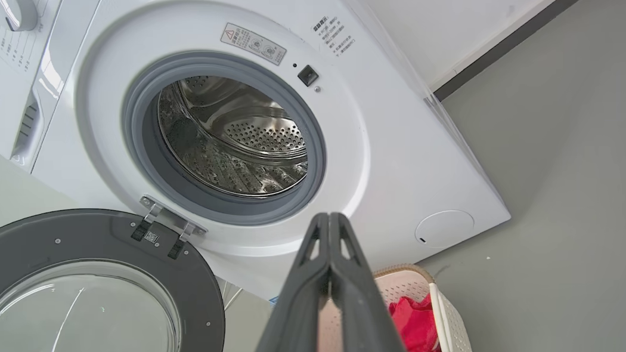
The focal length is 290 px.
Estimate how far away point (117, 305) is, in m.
0.510
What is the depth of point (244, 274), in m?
0.727
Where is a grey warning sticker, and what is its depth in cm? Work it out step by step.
Pixel: (253, 43)
Edge pixels: (224, 31), (283, 57)
Size in the image = √((283 - 224)² + (57 - 31)²) = 64 px
True size ≈ 8.1 cm
Distance = focal length · true size / size in the image = 290 · 8.1 / 64 = 36.7 cm
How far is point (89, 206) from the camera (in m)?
0.586
